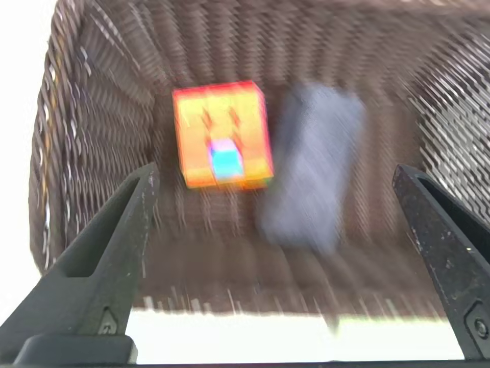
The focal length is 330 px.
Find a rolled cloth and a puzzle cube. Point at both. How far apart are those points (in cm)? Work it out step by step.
Rolled cloth: at (314, 163), depth ≈ 23.9 cm
Puzzle cube: at (221, 136), depth ≈ 23.3 cm
Difference in the image plane ≈ 6.9 cm
Depth difference = 23.9 − 23.3 = 0.6 cm
Distance = √(difference in the image plane² + depth difference²) = √(6.9² + 0.6²) = 6.9 cm
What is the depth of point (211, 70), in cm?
28.3
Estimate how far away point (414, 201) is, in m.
0.107
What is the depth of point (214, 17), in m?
0.230
